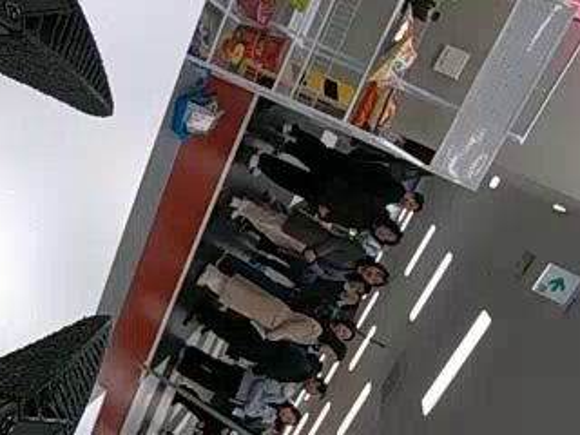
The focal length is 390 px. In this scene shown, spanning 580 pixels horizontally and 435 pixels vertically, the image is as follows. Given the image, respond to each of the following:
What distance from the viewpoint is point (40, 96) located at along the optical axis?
339 millimetres

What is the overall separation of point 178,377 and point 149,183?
11.518 feet

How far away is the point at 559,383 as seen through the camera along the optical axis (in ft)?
8.543

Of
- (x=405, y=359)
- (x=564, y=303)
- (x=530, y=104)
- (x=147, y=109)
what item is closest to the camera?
(x=147, y=109)

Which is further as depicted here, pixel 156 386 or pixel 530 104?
pixel 156 386

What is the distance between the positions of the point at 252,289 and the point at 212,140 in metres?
1.847

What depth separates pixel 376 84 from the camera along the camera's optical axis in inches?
52.77

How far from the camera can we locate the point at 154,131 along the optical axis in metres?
0.529

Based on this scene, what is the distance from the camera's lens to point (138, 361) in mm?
3526

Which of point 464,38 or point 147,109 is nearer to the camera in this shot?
point 147,109

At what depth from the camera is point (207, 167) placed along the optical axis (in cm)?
293.2

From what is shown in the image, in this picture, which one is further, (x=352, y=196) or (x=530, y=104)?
(x=352, y=196)

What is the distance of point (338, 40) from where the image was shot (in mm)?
2012

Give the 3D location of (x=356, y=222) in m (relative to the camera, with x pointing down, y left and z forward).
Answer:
(0.041, -0.598, 3.638)

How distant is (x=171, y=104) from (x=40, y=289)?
1.723 metres

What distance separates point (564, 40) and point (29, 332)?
2.212 metres

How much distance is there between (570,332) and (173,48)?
3.204 meters

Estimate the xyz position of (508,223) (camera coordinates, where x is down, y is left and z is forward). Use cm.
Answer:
(7.4, -256.1, 474.1)

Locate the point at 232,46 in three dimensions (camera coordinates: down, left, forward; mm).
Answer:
(-644, 216, 1458)

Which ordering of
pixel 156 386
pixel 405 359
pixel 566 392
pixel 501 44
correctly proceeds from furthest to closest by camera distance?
1. pixel 405 359
2. pixel 156 386
3. pixel 566 392
4. pixel 501 44

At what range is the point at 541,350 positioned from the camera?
9.639 feet

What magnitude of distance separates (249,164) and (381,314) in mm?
5131

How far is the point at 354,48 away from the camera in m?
2.016
